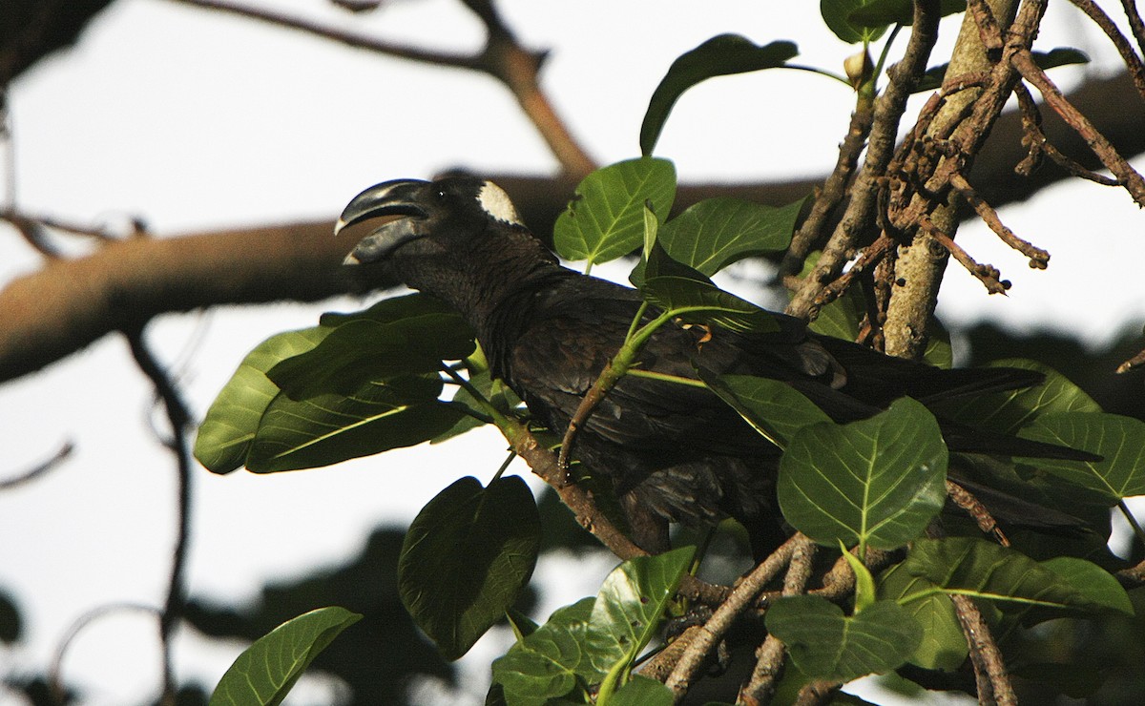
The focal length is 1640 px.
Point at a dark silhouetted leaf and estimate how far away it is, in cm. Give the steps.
Pixel: (468, 558)
Opposite edges: (431, 638), (510, 476)
Size in pixels = sqrt((510 - 431)^2 + (638 - 476)^2) = 180 px
Physical size: about 13.8 cm
Distance from the camera = focal length * physical size / size in pixels = 1640 * 13.8 / 180 = 125.7 cm
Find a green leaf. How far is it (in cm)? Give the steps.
Pixel: (1008, 575)
Opposite edges: (906, 555), (1127, 601)
Size in pixels = sqrt((1127 - 906)^2 + (601 - 555)^2) = 226 px
Physical size: about 14.0 cm
Distance from the camera = focal length * physical size / size in pixels = 1640 * 14.0 / 226 = 101.6 cm
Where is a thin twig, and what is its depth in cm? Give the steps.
Pixel: (998, 225)
Opposite edges: (950, 177), (1044, 268)
Size in pixels = sqrt((1044 - 950)^2 + (268 - 177)^2) = 131 px
Physical size: about 8.7 cm
Distance from the camera = focal length * physical size / size in pixels = 1640 * 8.7 / 131 = 108.9 cm
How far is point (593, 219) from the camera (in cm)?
128.5
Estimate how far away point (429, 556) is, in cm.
124.9
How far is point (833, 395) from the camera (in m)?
1.379
